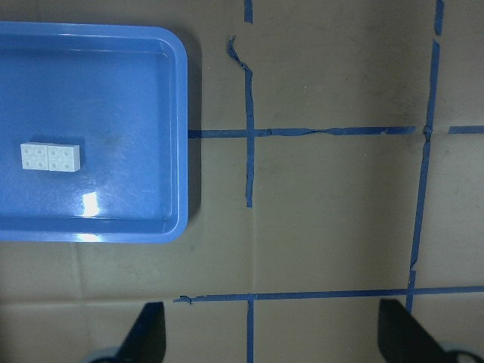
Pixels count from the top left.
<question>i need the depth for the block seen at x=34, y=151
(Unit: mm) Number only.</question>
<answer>437</answer>
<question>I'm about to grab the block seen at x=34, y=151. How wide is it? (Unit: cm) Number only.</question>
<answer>3.3</answer>
